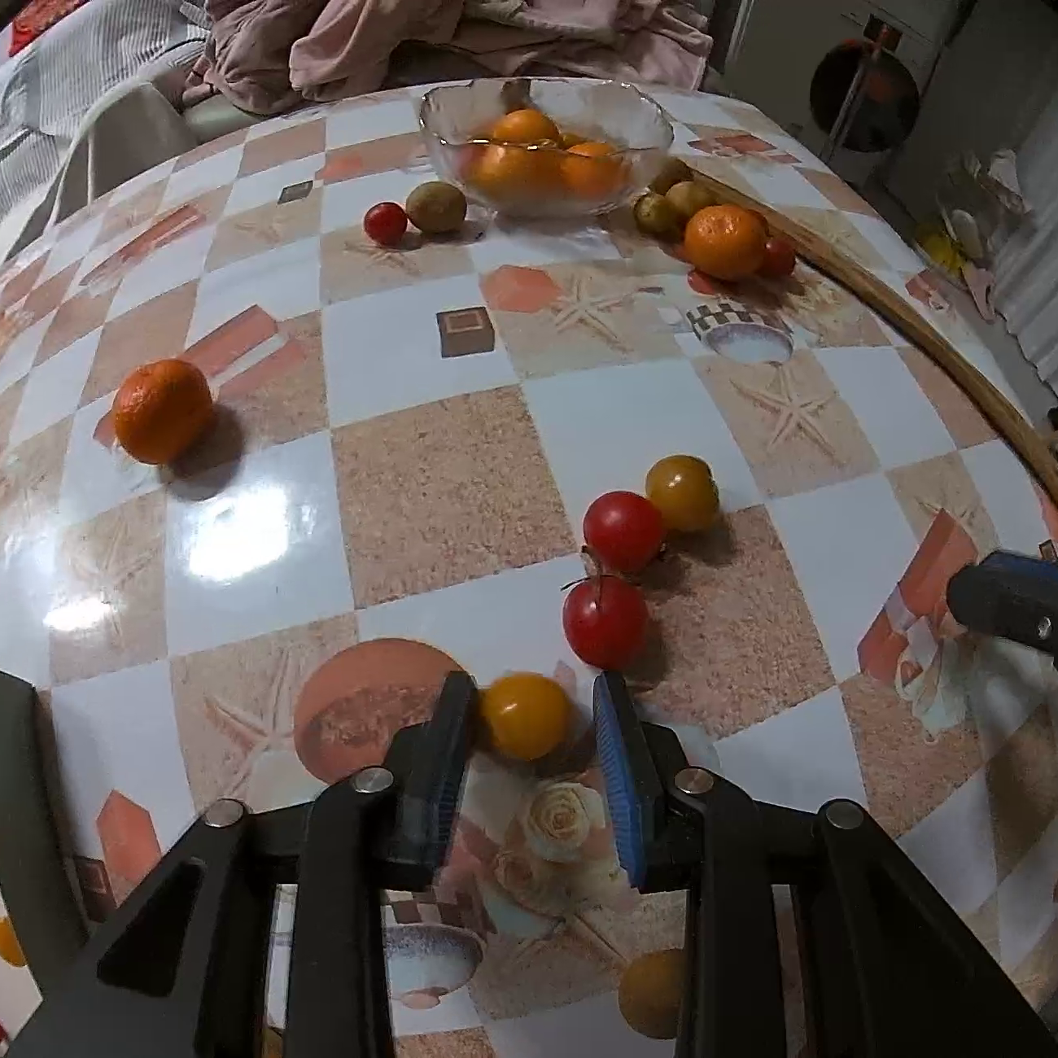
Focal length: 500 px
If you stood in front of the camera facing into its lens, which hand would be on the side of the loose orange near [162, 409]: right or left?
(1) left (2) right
2
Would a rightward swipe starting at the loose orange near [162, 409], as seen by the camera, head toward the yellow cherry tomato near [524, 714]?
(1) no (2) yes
2
